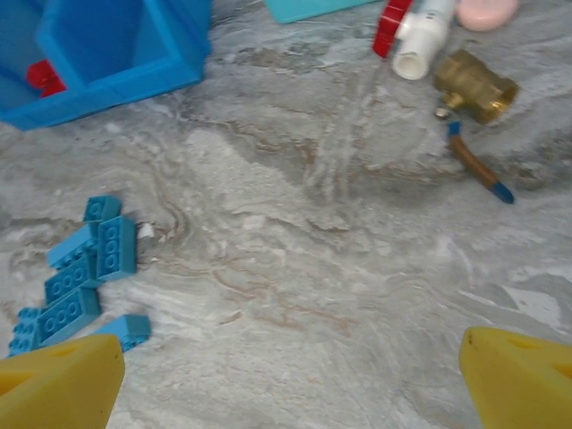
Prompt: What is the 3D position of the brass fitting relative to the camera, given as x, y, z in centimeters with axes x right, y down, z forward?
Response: [14.4, -10.0, 27.1]

